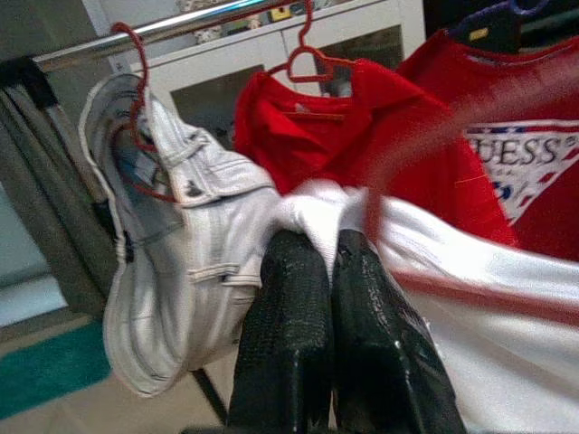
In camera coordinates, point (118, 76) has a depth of 42.4 cm.
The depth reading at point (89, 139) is 43.1 cm.
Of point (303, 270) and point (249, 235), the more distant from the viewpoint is point (249, 235).
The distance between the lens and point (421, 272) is 12.0 cm.
